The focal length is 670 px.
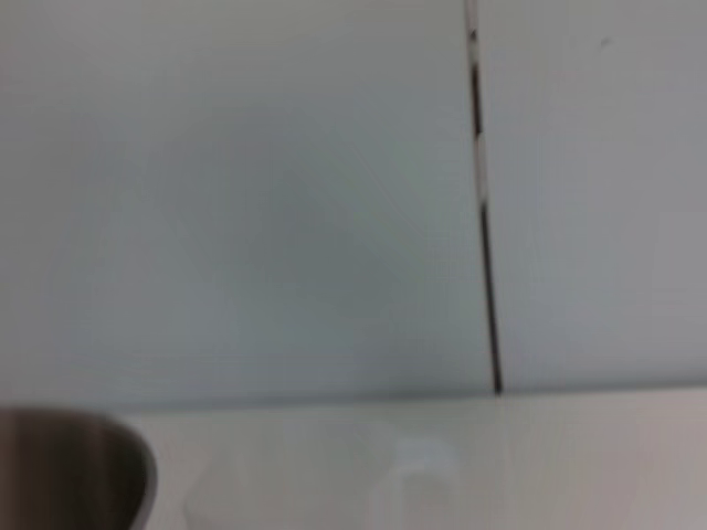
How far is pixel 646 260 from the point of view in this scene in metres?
0.451

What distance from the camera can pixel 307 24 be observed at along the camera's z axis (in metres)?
0.447

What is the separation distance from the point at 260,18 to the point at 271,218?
0.134 m

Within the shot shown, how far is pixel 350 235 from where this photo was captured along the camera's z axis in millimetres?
474

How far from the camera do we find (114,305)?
51.0 centimetres

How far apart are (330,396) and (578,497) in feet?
0.646

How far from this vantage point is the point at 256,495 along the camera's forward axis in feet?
1.344

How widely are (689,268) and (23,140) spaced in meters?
0.474

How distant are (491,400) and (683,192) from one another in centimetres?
19.4

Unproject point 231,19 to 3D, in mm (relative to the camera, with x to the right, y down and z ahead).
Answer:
(-87, -166, 452)

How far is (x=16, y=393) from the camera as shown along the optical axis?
0.534 meters

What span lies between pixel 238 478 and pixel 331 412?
10.0cm

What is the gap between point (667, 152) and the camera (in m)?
0.435

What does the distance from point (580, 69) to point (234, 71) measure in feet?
0.747

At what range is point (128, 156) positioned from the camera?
48.3 cm

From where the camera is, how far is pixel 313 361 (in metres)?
0.500

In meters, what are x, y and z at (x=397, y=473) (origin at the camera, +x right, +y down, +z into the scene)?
(0.022, 0.128, 0.417)

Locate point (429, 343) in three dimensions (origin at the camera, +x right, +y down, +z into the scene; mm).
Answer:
(49, 56, 485)
